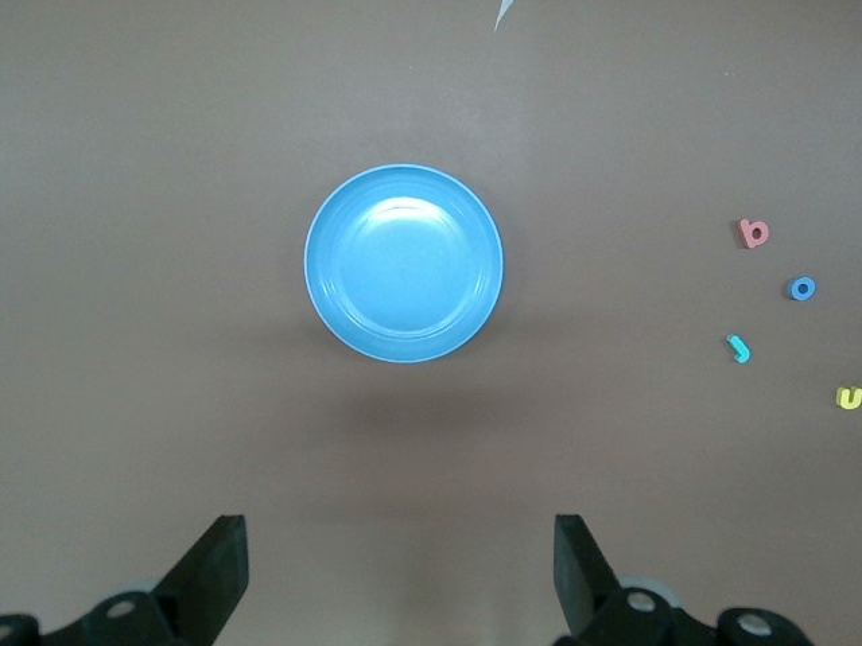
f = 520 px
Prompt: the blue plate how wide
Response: Roughly 7.8 inches

